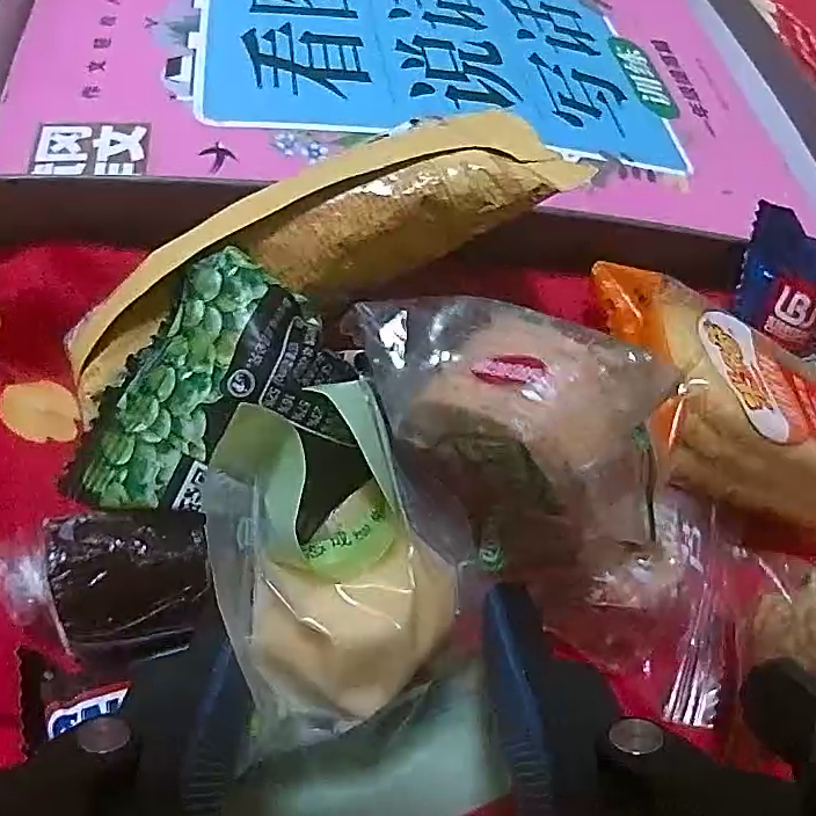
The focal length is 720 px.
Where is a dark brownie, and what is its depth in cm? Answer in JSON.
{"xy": [128, 573], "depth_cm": 11.2}
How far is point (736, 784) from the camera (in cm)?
6.7
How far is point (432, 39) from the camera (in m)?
0.223
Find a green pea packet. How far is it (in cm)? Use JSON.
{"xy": [186, 376], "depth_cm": 11.2}
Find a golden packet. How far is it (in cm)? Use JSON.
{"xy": [394, 213], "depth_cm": 12.0}
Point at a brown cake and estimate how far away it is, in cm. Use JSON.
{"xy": [522, 434], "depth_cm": 10.5}
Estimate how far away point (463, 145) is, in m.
0.125
